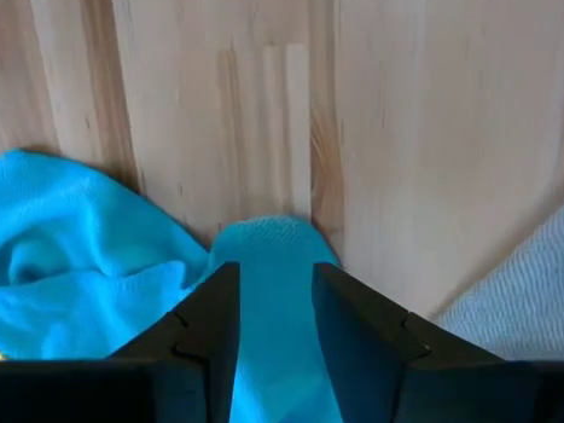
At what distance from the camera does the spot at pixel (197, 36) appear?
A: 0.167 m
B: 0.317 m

A

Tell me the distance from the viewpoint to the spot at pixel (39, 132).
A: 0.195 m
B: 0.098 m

A

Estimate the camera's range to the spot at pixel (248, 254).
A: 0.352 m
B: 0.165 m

B

